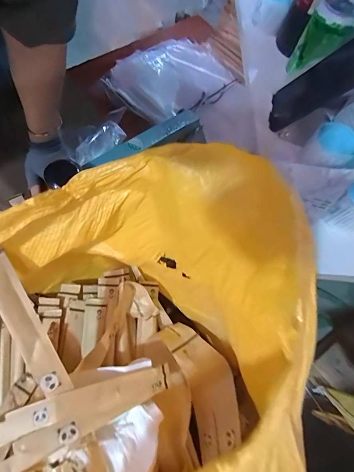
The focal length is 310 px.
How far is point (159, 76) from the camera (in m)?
0.639
